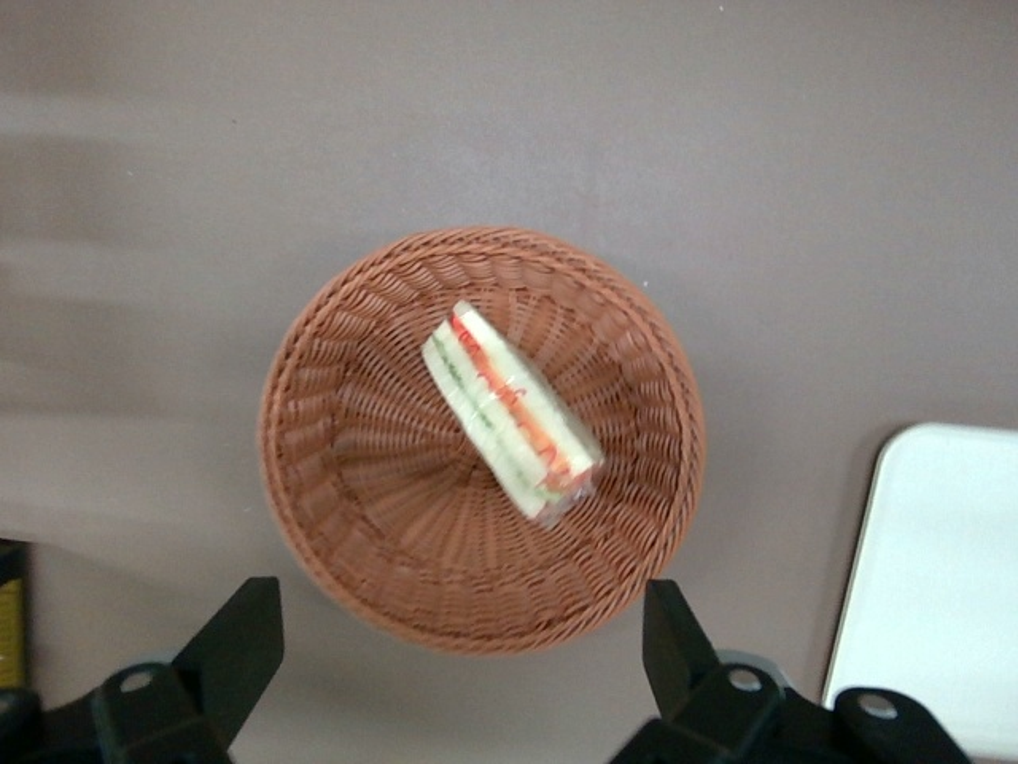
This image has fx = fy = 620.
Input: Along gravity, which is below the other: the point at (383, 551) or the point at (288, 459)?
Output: the point at (383, 551)
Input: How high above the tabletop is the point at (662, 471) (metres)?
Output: around 0.039 metres
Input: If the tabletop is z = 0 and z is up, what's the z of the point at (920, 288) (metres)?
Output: around 0.000 metres
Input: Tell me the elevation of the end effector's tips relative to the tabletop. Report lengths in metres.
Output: around 0.292 metres
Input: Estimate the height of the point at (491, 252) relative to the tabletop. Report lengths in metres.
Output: around 0.057 metres
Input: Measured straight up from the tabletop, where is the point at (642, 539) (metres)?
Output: around 0.042 metres
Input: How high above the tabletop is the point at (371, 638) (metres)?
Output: around 0.000 metres
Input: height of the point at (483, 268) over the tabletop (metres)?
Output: around 0.035 metres
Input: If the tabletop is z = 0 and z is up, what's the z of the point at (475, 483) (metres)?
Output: around 0.015 metres
